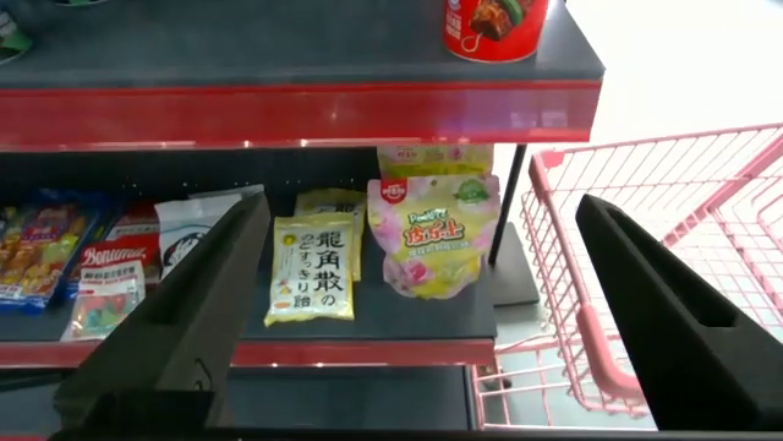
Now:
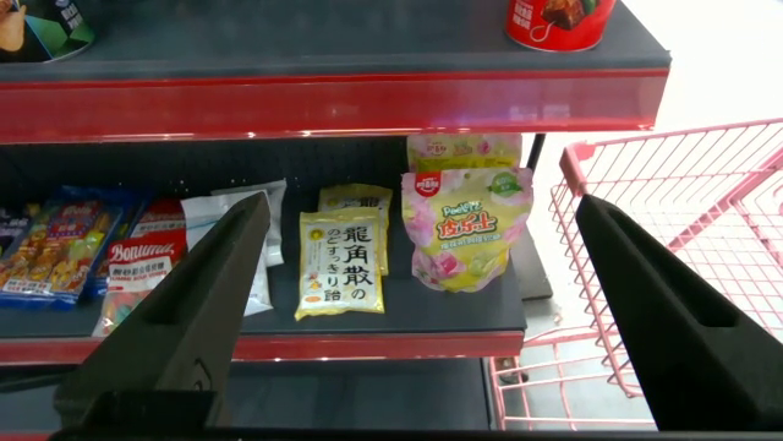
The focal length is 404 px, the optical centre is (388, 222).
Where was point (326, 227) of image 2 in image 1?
[299, 232]
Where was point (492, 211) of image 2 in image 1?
[459, 218]
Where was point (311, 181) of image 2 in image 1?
[286, 186]
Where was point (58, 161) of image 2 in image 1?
[35, 164]
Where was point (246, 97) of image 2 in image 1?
[174, 107]
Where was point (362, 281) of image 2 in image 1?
[333, 287]
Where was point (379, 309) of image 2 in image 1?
[349, 315]
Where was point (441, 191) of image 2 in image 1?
[407, 198]
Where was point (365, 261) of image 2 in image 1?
[336, 267]
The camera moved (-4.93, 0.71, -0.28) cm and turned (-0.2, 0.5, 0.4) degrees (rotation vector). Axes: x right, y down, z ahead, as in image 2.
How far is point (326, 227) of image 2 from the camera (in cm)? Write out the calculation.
Same point in image 1: (299, 232)
Lens distortion: small
Without the rotation = (299, 232) rotated by (0.2, -0.5, -0.4) degrees = (295, 231)
Parallax in x = 295 - 326 = -31 px
Pixels from centre = 295 - 388 = -93 px
Depth = (focal length * move right - pixels from centre * move ahead) / parallax = (404 * (-4.93) - (-93) * (-0.28)) / (-31) = (-1991.72 - 26.04) / (-31) = -2017.76 / (-31) = 65.1 cm
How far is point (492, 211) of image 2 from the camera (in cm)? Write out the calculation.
Same point in image 1: (459, 218)
Lens distortion: small
Without the rotation = (459, 218) rotated by (0.2, -0.5, -0.4) degrees = (455, 216)
Parallax in x = 455 - 492 = -37 px
Pixels from centre = 455 - 388 = 67 px
Depth = (focal length * move right - pixels from centre * move ahead) / parallax = (404 * (-4.93) - 67 * (-0.28)) / (-37) = (-1991.72 - (-18.76)) / (-37) = -1972.96 / (-37) = 53.3 cm
